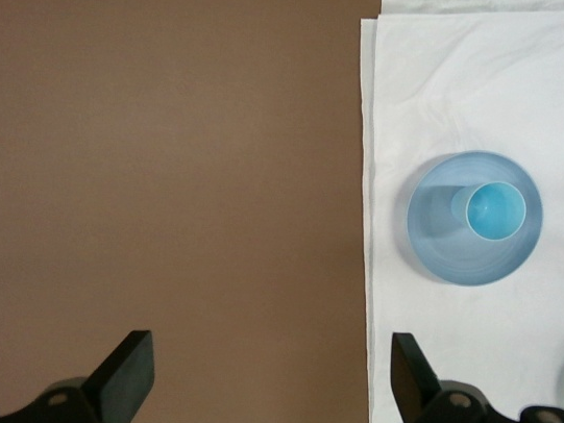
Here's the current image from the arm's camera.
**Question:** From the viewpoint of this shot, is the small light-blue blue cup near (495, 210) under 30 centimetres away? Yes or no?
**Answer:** No.

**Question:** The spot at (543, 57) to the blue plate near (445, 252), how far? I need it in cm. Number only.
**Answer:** 31.1

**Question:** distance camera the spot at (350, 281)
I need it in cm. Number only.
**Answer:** 61.7

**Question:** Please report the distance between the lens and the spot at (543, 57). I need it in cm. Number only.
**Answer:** 55.3

